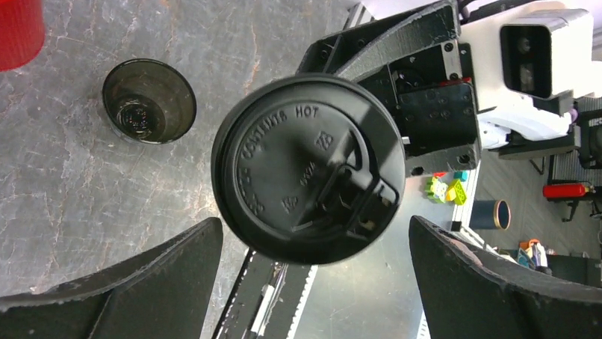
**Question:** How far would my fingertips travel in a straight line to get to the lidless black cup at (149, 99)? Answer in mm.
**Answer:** about 357mm

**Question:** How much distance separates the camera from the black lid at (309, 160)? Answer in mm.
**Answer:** about 123mm

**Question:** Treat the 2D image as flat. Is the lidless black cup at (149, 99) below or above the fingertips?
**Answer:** above

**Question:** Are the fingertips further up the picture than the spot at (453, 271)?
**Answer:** yes

